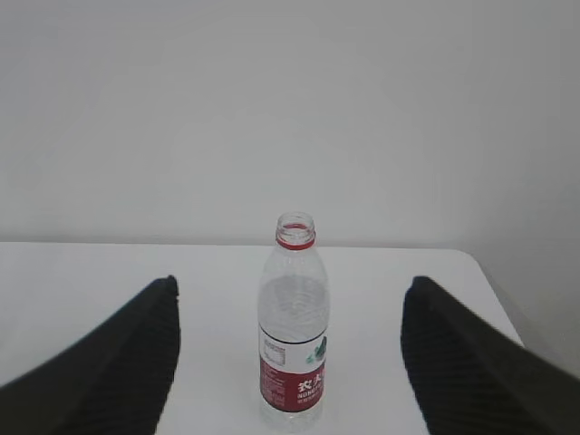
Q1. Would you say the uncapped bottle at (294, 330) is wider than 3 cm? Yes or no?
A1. yes

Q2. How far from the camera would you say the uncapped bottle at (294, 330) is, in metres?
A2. 0.363 m

